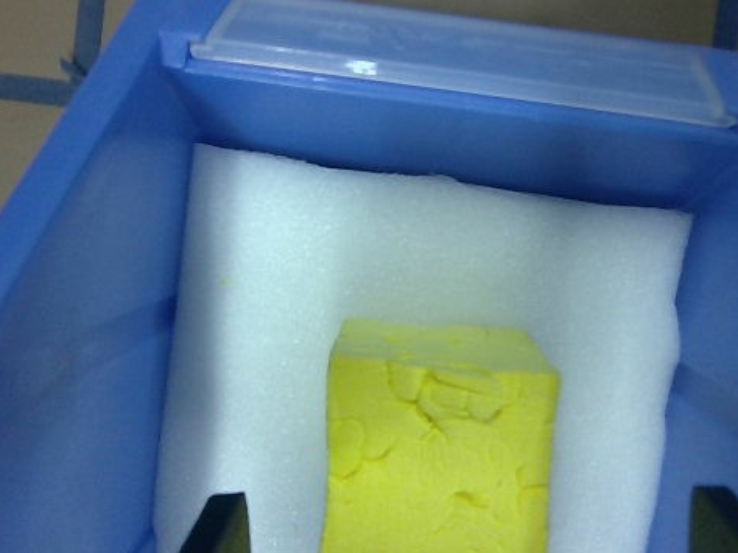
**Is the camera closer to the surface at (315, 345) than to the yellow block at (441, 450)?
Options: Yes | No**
No

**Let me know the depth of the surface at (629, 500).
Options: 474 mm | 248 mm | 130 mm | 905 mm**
248 mm

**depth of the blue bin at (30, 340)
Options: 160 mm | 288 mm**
160 mm

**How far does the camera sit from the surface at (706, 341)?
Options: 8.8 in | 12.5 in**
8.8 in

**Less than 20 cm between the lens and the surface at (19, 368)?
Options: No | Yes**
Yes

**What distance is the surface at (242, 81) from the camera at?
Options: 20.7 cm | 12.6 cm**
20.7 cm

